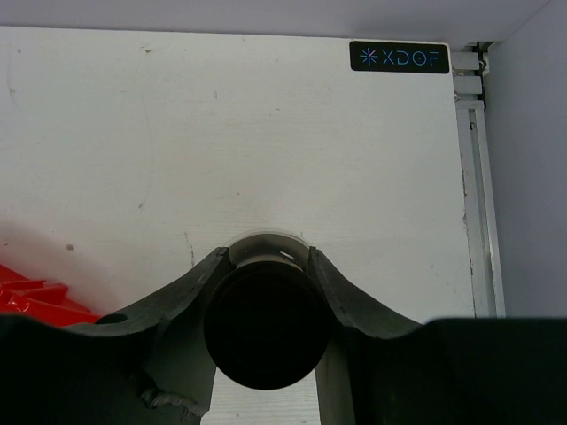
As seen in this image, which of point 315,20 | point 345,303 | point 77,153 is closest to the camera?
point 345,303

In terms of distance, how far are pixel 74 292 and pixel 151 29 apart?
271 mm

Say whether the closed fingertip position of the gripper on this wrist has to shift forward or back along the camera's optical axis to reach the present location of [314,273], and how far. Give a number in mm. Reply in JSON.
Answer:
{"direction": "back", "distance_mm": 35}

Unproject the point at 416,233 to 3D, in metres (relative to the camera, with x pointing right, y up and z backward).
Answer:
(0.135, -0.016, -0.350)

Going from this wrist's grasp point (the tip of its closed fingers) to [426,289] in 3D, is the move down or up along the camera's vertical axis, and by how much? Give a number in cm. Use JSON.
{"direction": "down", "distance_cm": 5.5}

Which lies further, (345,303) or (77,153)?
(77,153)

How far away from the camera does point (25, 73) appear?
33.2 centimetres

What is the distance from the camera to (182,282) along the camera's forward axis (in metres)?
0.102

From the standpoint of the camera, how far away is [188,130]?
0.341m

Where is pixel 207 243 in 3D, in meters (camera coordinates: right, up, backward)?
(-0.072, -0.024, -0.330)

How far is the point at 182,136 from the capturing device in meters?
0.339

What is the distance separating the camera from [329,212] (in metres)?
0.344

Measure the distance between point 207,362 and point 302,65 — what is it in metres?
0.328

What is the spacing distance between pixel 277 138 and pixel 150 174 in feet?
0.423

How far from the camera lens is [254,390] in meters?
0.318

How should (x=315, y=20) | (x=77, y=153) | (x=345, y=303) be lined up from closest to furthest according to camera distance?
1. (x=345, y=303)
2. (x=77, y=153)
3. (x=315, y=20)

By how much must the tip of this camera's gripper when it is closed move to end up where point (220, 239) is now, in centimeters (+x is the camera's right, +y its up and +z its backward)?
(-5.4, -0.4, -18.2)

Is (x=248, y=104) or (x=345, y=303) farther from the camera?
(x=248, y=104)

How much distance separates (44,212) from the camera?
1.047 ft

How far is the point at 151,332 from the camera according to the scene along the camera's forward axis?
2.44 inches

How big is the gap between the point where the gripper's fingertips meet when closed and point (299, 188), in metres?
0.201

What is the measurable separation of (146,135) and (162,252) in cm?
11.5

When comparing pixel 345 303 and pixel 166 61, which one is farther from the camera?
pixel 166 61

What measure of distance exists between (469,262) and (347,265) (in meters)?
0.127

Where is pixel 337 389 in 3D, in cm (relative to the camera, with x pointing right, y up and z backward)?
(1.1, -3.5, -7.1)

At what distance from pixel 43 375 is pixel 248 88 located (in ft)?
1.141

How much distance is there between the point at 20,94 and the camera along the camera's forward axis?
32.9 cm
